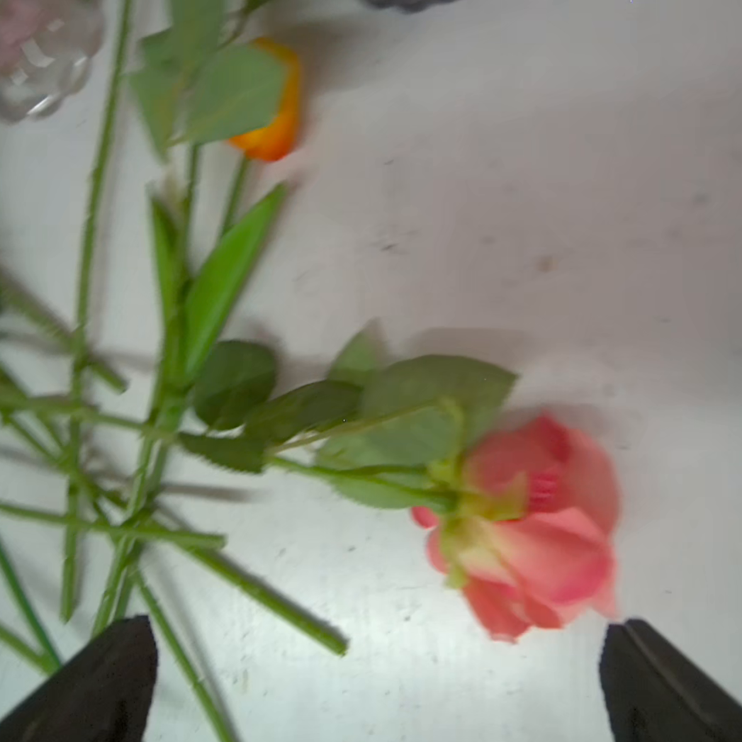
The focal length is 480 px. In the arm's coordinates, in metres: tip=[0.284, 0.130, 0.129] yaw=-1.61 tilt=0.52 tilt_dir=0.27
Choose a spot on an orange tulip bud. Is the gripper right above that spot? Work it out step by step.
Orange tulip bud: at (266, 142)
Going straight down, the gripper lands at: (431, 519)
Offset right in the image ≈ -0.075 m
Offset up in the image ≈ 0.150 m
Image right, in the arm's axes = (cos(yaw), sin(yaw)) = (cos(-1.61), sin(-1.61)) = (-0.039, -0.999)
Image up, in the arm's axes = (-sin(yaw), cos(yaw)) = (0.999, -0.039)
Move = offset right × image right + offset up × image up = -0.075 × (-0.039, -0.999) + 0.150 × (0.999, -0.039) = (0.153, 0.069) m
Target = tip + move = (0.284, 0.130) + (0.153, 0.069) = (0.437, 0.199) m
Length of the move = √(0.153² + 0.069²) = 0.168 m
Lined up (within 0.02 m)? 0.168 ≥ 0.02, so no
